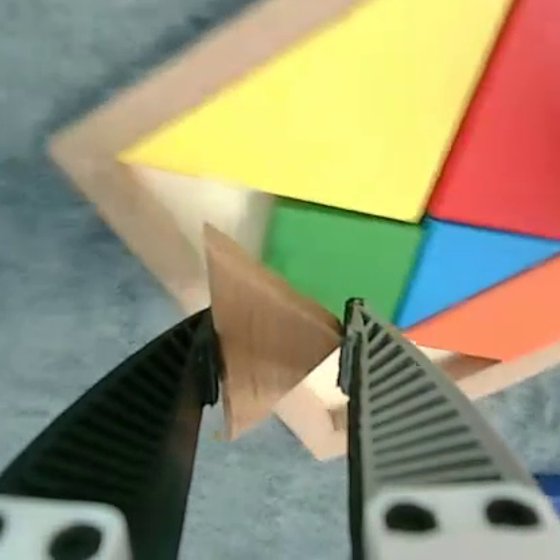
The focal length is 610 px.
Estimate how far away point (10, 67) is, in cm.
13.6
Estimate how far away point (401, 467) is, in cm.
8.4
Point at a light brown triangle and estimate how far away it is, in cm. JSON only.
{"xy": [275, 331], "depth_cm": 11.8}
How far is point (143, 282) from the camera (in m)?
0.16
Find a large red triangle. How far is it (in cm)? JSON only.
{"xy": [556, 156], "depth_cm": 13.1}
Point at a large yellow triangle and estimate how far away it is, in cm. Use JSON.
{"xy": [343, 121], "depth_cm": 12.9}
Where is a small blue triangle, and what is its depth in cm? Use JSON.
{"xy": [463, 260], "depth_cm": 14.5}
